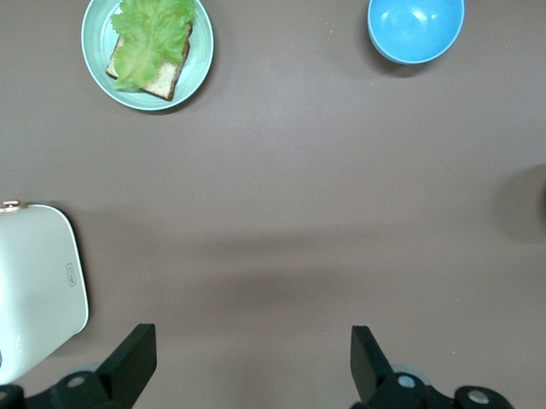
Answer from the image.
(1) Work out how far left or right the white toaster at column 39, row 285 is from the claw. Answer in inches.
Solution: 12.5 inches left
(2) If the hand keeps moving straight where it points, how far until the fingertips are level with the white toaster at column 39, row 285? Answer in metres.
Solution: Approx. 0.285 metres
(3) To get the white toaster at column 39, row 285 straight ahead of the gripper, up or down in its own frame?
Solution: Down
